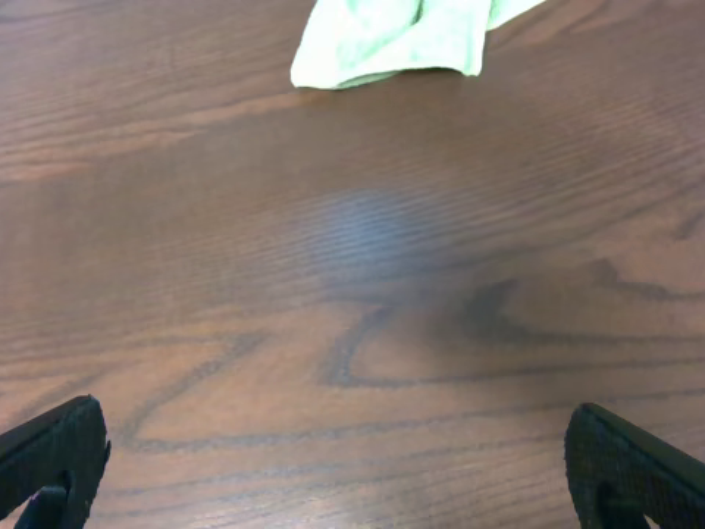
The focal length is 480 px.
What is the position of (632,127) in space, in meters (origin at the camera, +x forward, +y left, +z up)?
(0.325, -0.187, 0.092)

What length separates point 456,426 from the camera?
0.27 m

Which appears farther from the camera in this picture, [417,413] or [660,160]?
[660,160]

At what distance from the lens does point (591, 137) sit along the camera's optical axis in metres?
0.33

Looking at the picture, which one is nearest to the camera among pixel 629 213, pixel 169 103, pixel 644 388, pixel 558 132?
pixel 644 388

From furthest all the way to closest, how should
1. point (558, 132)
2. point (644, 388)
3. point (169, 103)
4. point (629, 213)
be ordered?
point (169, 103)
point (558, 132)
point (629, 213)
point (644, 388)

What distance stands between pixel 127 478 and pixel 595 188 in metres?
0.34

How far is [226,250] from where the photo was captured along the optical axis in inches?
13.05

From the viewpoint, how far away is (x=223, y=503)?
266mm

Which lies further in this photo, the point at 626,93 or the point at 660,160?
the point at 626,93

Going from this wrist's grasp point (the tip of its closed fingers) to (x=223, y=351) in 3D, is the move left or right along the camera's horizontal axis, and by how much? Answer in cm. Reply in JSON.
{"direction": "left", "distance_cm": 7.8}

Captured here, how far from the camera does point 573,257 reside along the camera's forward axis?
0.29 m

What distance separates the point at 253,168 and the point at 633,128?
0.871 ft

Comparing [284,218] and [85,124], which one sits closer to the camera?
[284,218]

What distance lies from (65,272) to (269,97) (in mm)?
207

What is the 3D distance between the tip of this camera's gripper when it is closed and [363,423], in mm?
188

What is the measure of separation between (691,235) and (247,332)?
0.28 m

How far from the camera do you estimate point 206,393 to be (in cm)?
29.3

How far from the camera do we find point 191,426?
286 millimetres

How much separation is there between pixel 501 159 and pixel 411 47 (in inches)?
4.12

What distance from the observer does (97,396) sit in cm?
30.3

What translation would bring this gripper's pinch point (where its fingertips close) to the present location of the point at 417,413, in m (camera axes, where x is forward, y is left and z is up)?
(0.177, -0.041, -0.050)

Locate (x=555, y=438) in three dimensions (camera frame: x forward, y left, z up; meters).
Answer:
(0.258, -0.108, -0.093)

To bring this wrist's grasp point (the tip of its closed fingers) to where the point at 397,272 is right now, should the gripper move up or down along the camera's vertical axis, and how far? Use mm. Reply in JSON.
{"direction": "up", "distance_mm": 29}

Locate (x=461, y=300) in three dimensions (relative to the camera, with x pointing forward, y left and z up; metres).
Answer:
(0.294, -0.066, -0.022)

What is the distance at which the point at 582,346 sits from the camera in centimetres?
27.5

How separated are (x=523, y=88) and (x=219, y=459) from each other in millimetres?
324
